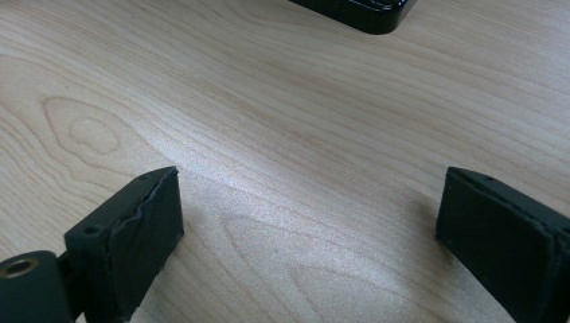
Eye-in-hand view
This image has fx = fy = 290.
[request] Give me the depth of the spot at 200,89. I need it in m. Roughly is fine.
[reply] 0.13
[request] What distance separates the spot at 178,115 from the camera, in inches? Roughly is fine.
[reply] 5
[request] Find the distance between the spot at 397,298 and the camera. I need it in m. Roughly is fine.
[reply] 0.09
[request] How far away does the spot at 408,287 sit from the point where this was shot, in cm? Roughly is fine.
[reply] 9
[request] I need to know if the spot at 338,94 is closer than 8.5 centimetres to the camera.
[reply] No.
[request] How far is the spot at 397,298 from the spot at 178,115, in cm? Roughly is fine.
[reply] 10
